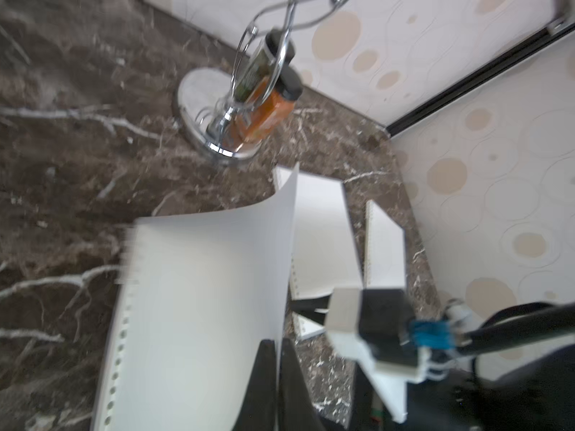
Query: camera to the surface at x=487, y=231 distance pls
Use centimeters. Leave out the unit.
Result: 69.0
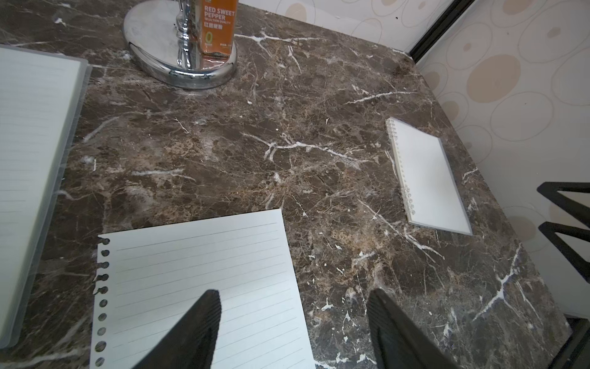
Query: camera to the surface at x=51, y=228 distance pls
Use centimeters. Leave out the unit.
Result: 17.5
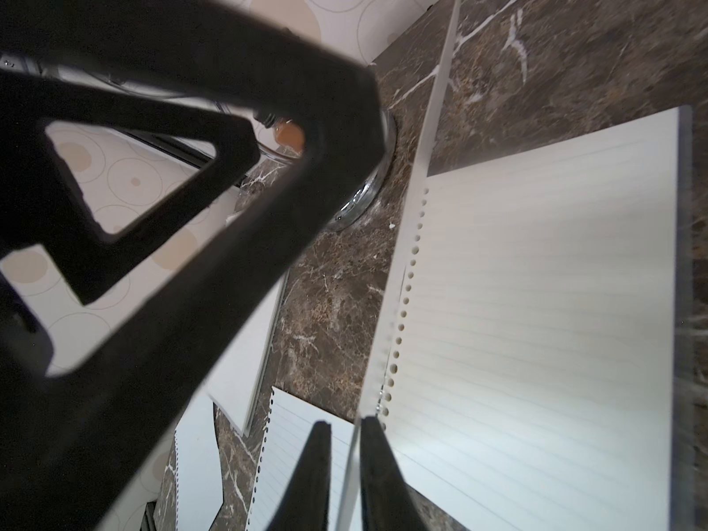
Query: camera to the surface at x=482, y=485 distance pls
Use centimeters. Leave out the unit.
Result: 16.4
